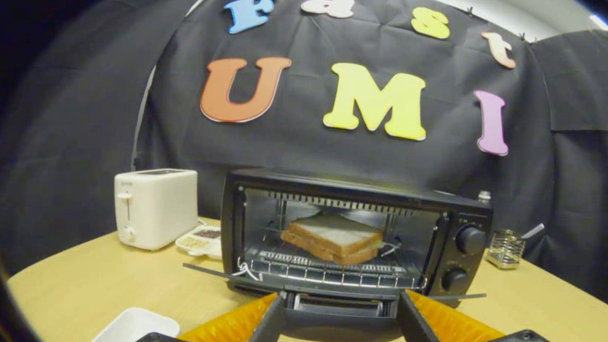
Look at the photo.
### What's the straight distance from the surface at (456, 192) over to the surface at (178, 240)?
82.9 cm

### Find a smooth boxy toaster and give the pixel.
(155, 207)

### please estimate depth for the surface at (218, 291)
29.5 cm

